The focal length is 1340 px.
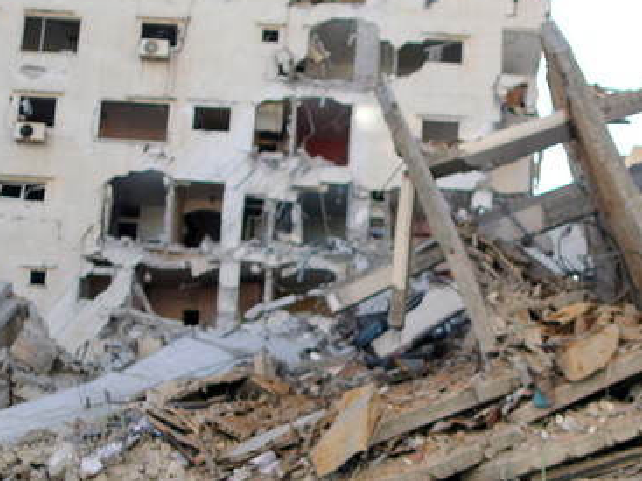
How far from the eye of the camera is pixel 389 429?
1135cm

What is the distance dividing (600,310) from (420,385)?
1.79 meters

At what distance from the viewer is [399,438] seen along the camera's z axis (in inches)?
448

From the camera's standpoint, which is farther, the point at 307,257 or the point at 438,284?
the point at 307,257

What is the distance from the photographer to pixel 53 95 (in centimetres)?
3080

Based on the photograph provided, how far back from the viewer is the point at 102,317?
27.9 metres

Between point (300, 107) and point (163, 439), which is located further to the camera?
point (300, 107)

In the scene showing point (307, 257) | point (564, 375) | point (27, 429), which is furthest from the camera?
point (307, 257)

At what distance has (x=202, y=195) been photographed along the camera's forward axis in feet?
101

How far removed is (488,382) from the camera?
1143 cm

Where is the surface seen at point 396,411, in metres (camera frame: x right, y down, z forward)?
(0.65, 1.47, 11.51)

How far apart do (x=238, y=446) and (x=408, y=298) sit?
2990 mm

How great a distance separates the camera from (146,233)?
31.1 metres

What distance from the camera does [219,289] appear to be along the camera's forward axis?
2874 centimetres

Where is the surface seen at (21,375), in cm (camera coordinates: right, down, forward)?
(-335, 152, 1554)

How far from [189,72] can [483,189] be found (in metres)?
7.23

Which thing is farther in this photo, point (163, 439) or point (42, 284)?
point (42, 284)

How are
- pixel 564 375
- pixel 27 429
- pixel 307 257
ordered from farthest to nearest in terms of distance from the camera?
pixel 307 257
pixel 27 429
pixel 564 375

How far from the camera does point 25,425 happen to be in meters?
13.4

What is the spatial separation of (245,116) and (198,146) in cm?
126

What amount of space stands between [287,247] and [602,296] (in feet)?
51.5

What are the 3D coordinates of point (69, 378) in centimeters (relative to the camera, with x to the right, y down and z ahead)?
(-288, 160, 1583)

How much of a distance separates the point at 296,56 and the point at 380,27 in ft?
6.71
